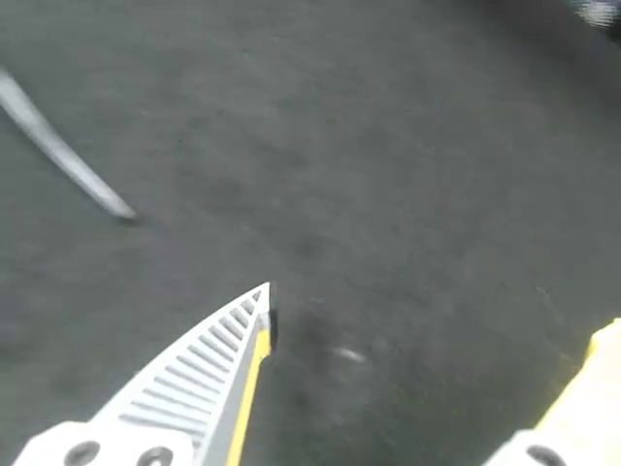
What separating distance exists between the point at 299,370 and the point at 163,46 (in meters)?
0.147

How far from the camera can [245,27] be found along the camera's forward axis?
0.204 meters

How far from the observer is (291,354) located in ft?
0.534

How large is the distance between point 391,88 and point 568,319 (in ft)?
0.441

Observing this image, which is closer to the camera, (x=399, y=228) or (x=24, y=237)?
(x=24, y=237)

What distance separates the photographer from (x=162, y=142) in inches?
7.02

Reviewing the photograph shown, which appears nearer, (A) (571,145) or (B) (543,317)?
(B) (543,317)

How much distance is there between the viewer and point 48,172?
165 millimetres

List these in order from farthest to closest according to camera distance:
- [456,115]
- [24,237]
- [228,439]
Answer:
[456,115], [24,237], [228,439]

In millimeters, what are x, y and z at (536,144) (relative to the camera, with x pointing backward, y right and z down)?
(-230, 122, -43)

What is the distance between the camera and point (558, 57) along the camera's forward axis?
0.848 ft

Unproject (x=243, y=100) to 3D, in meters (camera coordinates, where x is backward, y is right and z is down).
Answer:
(-0.191, -0.025, -0.055)

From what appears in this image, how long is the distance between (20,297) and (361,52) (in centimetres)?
17.9

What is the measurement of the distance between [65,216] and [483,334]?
0.563ft

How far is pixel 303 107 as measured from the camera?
198mm

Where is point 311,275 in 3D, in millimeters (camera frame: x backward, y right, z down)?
(-174, 5, 19)

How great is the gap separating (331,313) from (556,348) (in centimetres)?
10.5

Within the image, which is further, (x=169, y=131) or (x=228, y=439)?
(x=169, y=131)

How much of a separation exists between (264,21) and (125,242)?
12.1cm

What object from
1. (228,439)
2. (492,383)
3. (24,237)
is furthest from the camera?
(492,383)

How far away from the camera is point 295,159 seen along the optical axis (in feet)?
0.618

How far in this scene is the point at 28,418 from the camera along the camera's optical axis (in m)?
0.139

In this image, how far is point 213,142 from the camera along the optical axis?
18.2cm
